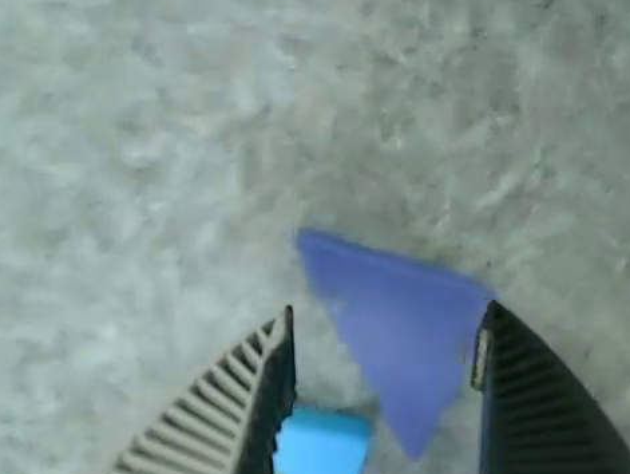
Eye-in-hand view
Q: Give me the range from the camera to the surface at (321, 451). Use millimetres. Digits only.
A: 134
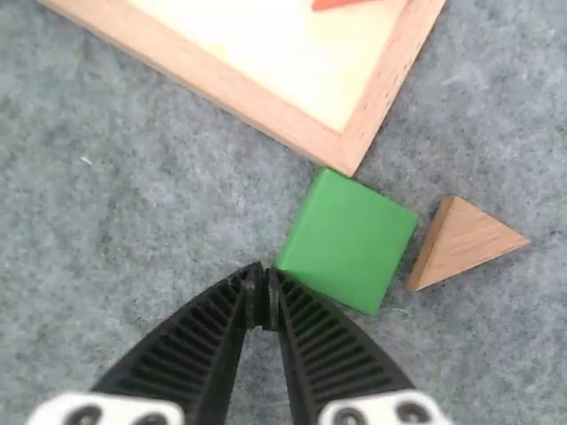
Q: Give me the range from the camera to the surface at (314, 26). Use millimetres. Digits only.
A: 124
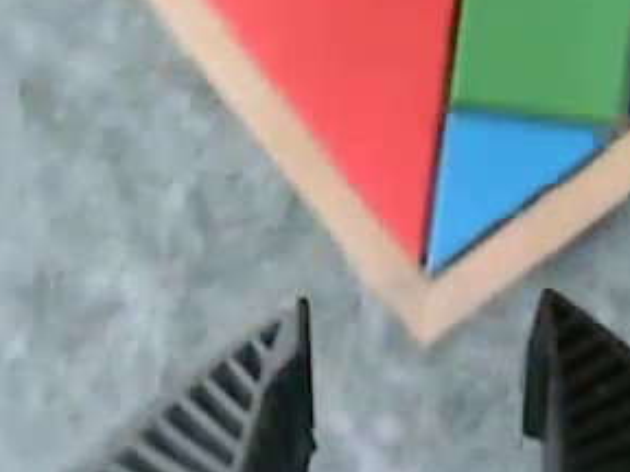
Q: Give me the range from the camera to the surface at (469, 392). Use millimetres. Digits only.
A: 198
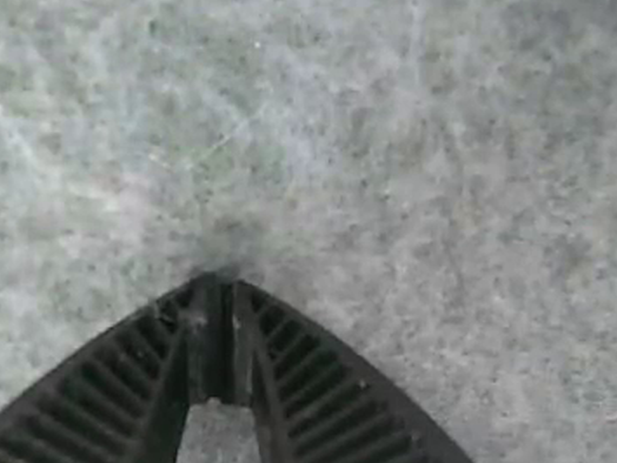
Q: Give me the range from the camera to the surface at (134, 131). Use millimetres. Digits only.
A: 110
